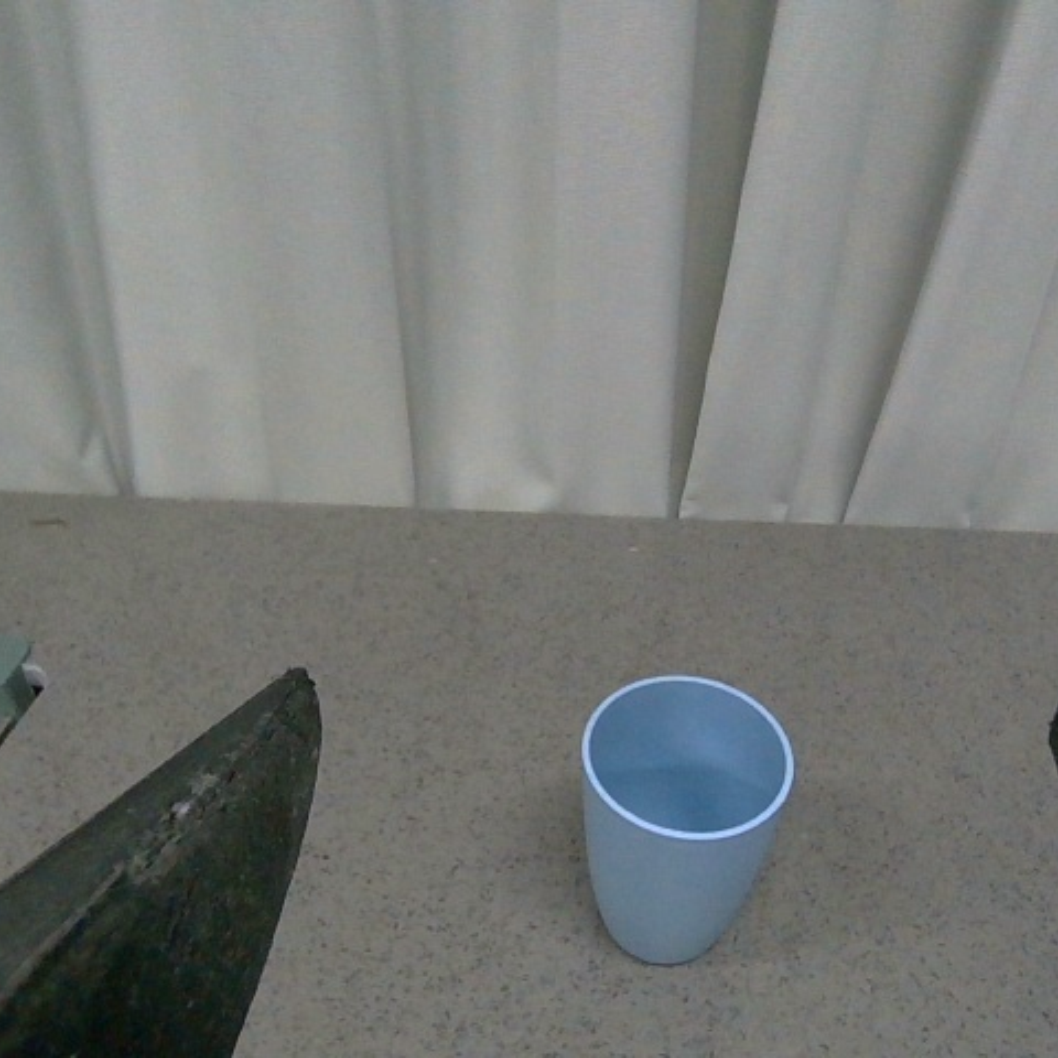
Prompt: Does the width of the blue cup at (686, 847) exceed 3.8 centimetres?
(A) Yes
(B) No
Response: (A) Yes

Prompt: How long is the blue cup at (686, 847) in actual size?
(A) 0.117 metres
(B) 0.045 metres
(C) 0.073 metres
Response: (A) 0.117 metres

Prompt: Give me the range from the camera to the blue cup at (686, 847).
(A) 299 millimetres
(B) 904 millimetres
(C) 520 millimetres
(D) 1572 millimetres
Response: (A) 299 millimetres

